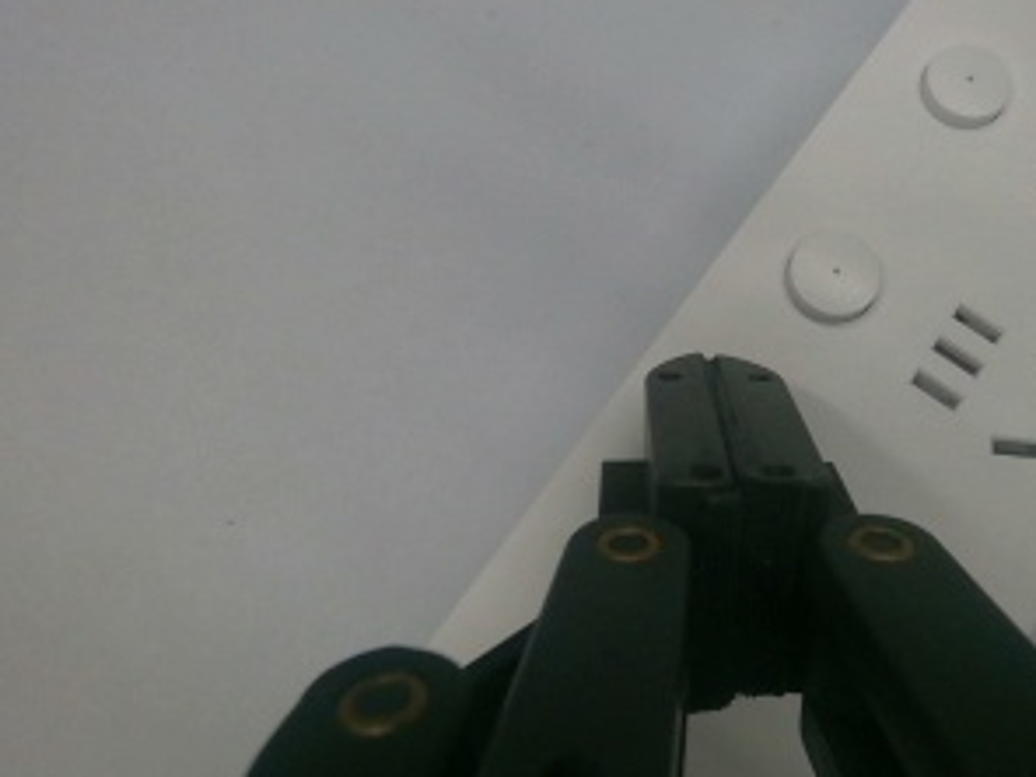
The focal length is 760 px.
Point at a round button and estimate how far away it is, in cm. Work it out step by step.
Position in the image: (964, 75)
Edges: (922, 87), (1009, 87)
Size in the image = 1009 - 922 = 87 px
Actual size ≈ 1.4 cm
Depth = focal length · actual size / size in the image = 760 · 1.4 / 87 = 12.2 cm
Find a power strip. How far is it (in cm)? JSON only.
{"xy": [964, 278], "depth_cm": 11.5}
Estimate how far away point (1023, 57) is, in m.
0.125
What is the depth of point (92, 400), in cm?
14.1
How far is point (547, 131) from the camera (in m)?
0.156
